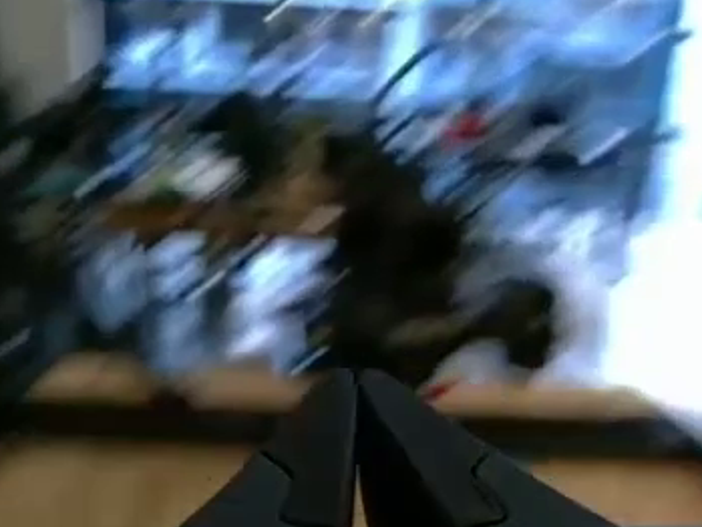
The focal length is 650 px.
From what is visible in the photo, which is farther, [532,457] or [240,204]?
[240,204]

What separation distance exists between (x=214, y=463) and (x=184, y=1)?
11.346 ft

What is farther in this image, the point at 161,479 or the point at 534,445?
the point at 534,445

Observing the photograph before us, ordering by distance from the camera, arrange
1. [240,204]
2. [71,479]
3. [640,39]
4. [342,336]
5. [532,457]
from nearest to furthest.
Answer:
[342,336], [71,479], [532,457], [240,204], [640,39]

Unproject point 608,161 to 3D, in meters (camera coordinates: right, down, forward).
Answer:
(1.514, -0.597, 3.998)

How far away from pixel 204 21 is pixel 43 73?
905 millimetres

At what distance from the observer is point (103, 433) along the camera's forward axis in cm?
62.2

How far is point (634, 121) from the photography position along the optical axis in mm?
3962

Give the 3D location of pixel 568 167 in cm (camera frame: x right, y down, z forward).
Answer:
(127.7, -56.2, 399.1)

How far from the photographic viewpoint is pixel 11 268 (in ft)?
1.930

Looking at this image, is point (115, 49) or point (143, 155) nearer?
point (143, 155)

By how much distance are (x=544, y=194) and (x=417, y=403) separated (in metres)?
4.095

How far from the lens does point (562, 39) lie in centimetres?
386.9

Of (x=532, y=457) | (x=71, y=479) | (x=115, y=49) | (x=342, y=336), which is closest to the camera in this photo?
(x=342, y=336)

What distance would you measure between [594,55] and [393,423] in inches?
166.59

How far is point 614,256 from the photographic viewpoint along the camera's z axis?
161.21 inches

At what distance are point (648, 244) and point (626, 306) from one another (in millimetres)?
740

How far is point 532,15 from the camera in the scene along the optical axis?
3835mm

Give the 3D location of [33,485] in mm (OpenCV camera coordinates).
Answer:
(-281, 196, 549)

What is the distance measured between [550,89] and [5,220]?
12.381ft

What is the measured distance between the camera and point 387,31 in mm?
3740

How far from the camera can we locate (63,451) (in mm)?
602

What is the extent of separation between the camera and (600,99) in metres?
3.934
